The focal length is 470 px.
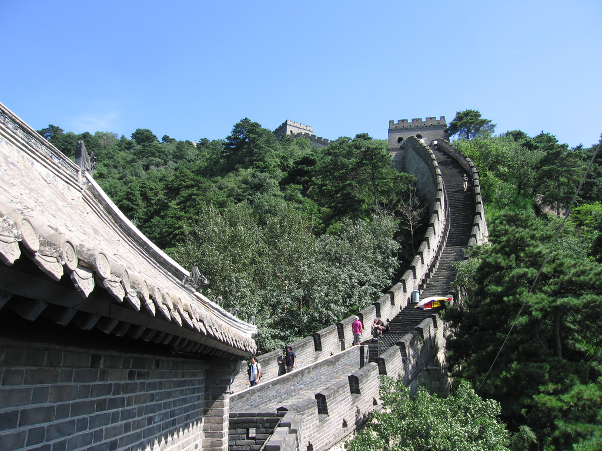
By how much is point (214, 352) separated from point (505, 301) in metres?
9.30

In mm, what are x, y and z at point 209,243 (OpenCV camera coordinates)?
(-4209, 853, 21438)

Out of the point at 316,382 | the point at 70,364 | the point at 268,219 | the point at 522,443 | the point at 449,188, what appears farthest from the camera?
the point at 449,188

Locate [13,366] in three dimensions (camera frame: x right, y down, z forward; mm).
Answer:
(-1485, 726, 2402)

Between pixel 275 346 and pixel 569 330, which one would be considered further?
pixel 275 346

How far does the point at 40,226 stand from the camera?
5.74 feet

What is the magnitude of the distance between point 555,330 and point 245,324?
31.0 ft

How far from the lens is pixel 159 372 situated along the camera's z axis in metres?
4.37

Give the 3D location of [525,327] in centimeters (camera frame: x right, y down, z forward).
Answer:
(594, 271, 1230)

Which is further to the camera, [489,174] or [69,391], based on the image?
[489,174]

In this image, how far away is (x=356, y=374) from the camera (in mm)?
12484

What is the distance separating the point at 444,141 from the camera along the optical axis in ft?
143

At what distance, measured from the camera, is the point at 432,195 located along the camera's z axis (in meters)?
32.6

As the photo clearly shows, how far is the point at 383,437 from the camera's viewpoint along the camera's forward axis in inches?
400

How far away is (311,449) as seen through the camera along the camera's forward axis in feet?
34.0

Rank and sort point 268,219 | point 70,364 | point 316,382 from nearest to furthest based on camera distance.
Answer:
point 70,364 → point 316,382 → point 268,219

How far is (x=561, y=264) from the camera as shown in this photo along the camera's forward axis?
460 inches

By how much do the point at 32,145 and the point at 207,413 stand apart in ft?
12.2

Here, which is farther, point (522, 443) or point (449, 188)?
point (449, 188)

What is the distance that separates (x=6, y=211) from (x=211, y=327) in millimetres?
2502

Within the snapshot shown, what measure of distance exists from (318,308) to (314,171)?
2413 centimetres

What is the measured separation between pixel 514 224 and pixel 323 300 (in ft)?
25.3

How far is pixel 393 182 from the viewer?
3148 cm
